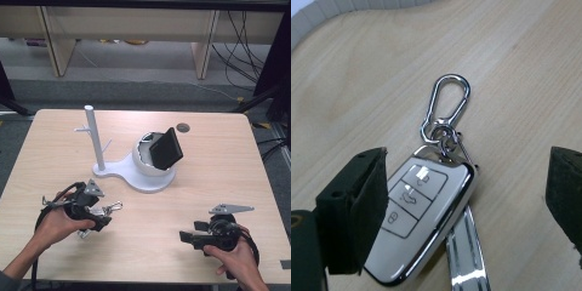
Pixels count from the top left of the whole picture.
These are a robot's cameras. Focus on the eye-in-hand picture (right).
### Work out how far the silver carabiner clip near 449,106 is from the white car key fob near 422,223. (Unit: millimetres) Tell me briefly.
Looks like 72 millimeters.

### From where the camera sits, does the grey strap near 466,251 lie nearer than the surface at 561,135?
Yes.

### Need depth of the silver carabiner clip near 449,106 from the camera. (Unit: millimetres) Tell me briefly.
156 millimeters, roughly.

